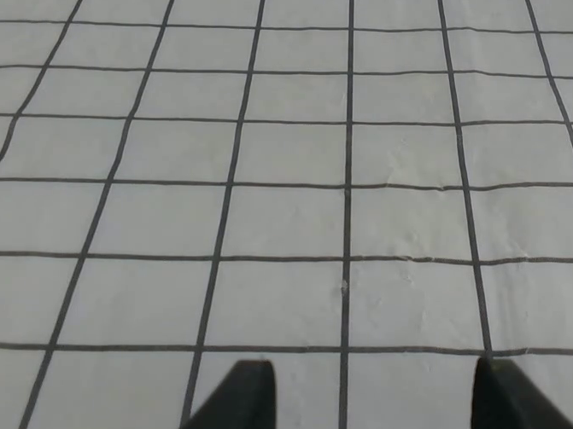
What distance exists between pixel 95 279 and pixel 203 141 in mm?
89

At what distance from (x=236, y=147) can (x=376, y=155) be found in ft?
0.21

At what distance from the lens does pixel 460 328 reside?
0.894ft

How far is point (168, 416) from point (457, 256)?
0.408ft

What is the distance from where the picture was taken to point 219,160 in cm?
34.5

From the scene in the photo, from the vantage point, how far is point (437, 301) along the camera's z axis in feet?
0.93

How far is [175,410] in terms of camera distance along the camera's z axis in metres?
0.26

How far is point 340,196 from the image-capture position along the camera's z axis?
1.069 feet

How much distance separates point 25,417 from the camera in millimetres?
258

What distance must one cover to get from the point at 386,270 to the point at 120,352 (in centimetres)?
10.1

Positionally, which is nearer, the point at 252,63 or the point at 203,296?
the point at 203,296

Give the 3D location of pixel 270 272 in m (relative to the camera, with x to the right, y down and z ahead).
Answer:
(-0.006, 0.022, 0.295)

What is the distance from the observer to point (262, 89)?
1.259 feet

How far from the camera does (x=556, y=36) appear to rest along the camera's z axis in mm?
411

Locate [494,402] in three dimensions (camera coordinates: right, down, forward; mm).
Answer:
(29, 26, 105)

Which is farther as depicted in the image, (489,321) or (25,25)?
(25,25)

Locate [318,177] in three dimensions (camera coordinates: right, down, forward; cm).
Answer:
(1.4, -1.6, 33.5)

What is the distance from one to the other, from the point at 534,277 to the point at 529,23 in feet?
0.63

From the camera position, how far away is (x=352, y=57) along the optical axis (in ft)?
1.32

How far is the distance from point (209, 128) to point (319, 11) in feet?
0.39
